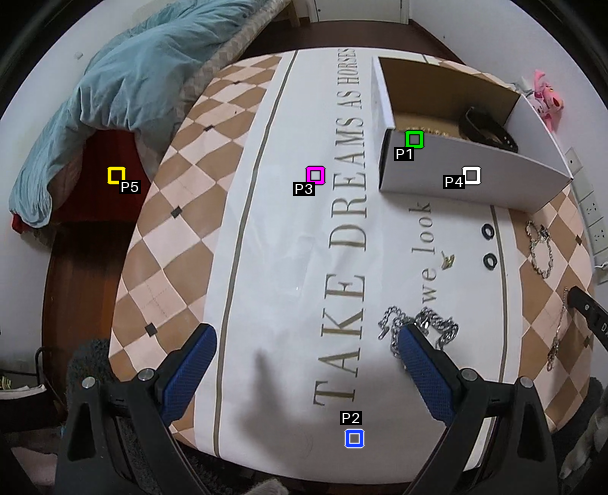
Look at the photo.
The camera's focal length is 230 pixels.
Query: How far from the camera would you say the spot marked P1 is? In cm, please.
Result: By my estimate, the spot marked P1 is 11.8 cm from the camera.
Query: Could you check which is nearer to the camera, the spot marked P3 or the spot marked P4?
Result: In this photo, of the spot marked P3 and the spot marked P4, the one closer to the camera is the spot marked P4.
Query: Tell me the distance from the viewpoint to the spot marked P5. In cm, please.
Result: The scene depth at the spot marked P5 is 36.8 cm.
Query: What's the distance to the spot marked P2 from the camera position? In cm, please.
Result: The image puts the spot marked P2 at a depth of 12.8 cm.
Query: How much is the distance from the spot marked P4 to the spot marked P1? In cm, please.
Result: The spot marked P4 and the spot marked P1 are 6.0 cm apart.
